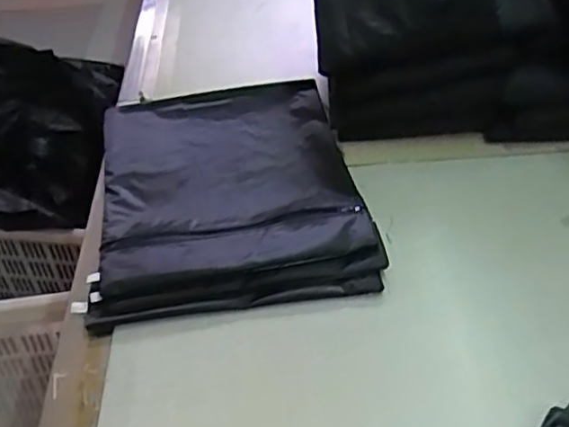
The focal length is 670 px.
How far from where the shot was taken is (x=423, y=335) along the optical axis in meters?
0.589

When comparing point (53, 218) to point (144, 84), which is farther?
point (53, 218)

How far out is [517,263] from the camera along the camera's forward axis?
64.2 cm

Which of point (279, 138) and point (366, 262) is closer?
point (366, 262)

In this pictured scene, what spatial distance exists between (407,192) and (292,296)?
18.8 centimetres

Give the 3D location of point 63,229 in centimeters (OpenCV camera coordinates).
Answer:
(-42.6, 3.1, 128.2)

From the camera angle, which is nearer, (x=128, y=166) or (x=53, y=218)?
(x=128, y=166)

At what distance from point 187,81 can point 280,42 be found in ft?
0.531

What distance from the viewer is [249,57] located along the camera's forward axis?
3.390ft

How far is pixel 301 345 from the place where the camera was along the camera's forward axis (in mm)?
597

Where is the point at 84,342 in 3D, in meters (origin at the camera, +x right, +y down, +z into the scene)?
(-0.180, 0.116, 0.602)

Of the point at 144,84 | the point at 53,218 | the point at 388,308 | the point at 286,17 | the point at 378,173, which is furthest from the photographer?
the point at 53,218

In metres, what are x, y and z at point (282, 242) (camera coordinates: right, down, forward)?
(-0.002, 0.028, 0.658)

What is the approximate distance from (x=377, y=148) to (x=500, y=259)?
21.0cm

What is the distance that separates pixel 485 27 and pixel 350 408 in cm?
45.0

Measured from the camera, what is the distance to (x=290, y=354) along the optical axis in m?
0.590

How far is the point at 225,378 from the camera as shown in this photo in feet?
1.893

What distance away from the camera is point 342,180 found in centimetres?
75.3

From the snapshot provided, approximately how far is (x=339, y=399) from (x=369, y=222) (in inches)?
7.81

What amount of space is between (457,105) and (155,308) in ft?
1.377

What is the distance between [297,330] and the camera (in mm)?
607

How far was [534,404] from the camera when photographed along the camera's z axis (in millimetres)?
531

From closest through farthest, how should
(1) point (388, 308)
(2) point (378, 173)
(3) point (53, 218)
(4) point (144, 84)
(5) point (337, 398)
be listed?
1. (5) point (337, 398)
2. (1) point (388, 308)
3. (2) point (378, 173)
4. (4) point (144, 84)
5. (3) point (53, 218)
